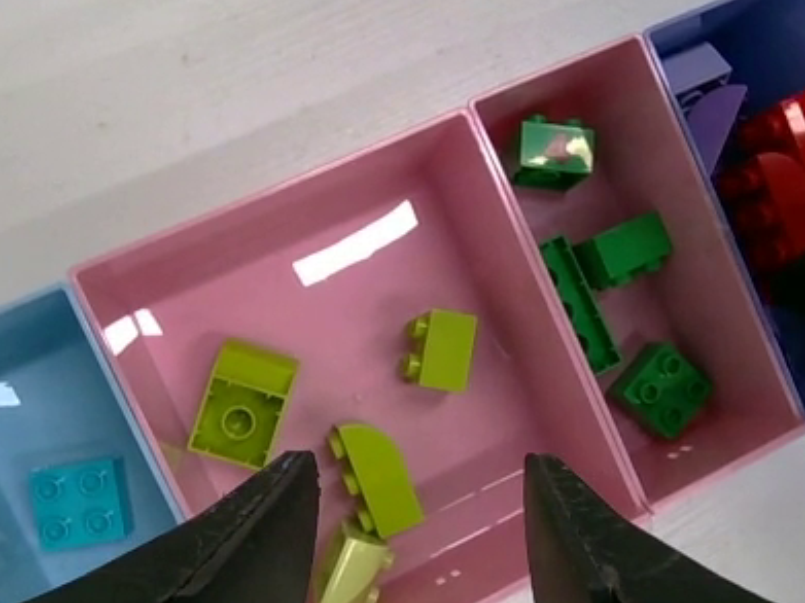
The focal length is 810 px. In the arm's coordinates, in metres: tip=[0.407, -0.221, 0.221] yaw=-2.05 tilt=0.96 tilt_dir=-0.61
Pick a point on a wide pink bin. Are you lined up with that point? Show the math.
Wide pink bin: at (320, 268)
Going straight down, the gripper lands at: (353, 449)
Gap right in the picture ≈ -0.012 m
Gap up in the picture ≈ 0.077 m
Picture right, in the arm's axes = (cos(yaw), sin(yaw)) = (cos(-2.05), sin(-2.05)) = (-0.461, -0.887)
Picture up, in the arm's axes = (-sin(yaw), cos(yaw)) = (0.887, -0.461)
Move = gap right × picture right + gap up × picture up = -0.012 × (-0.461, -0.887) + 0.077 × (0.887, -0.461) = (0.074, -0.025) m
Target = tip + move = (0.407, -0.221) + (0.074, -0.025) = (0.481, -0.246) m
Distance to move = √(0.074² + (-0.025)²) = 0.078 m
Lined up (within 0.02 m)? 0.078 ≥ 0.02, so no
